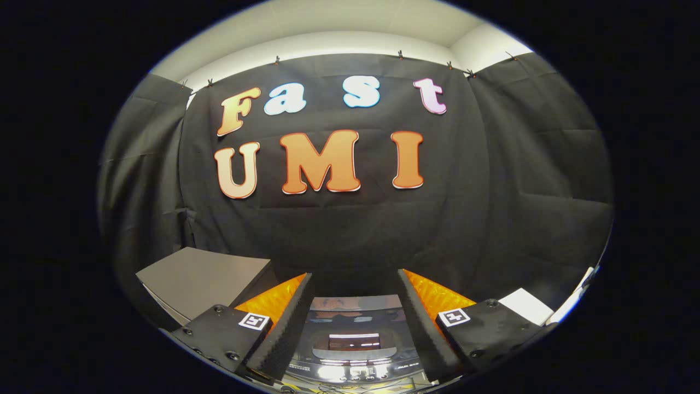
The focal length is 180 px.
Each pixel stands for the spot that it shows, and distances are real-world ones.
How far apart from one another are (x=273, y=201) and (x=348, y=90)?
0.78 m

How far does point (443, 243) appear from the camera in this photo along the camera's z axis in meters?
0.86

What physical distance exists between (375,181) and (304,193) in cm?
33.8

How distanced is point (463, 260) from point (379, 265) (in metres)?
0.55

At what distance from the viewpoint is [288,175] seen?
0.79 metres

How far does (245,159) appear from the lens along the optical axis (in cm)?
76.1

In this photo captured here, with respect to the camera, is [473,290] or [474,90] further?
[473,290]

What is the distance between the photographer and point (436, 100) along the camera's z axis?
799 mm

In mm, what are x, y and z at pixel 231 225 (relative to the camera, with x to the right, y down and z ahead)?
(-691, 170, 792)

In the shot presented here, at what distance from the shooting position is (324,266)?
2.714ft

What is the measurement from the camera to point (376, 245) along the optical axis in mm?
836

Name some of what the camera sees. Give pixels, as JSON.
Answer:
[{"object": "washing machine", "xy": [354, 350]}, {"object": "grey box", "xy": [202, 279]}]

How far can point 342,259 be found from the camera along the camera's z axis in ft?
2.72

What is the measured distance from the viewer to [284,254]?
32.05 inches

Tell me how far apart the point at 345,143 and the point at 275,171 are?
0.37 m

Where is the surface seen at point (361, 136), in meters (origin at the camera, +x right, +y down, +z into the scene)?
(0.032, -0.344, 0.796)
